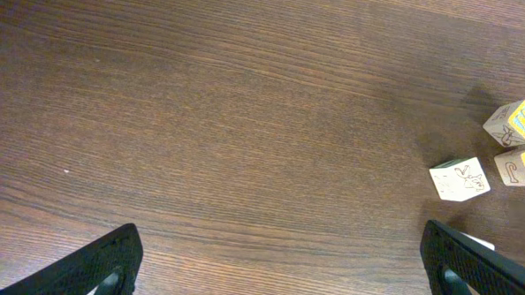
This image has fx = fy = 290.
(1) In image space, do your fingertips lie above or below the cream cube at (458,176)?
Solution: Below
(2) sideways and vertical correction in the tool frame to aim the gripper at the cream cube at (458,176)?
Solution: Right by 5.9in / down by 2.6in
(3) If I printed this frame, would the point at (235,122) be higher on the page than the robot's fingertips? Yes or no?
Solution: Yes
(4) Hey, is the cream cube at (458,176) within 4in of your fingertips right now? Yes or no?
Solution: No
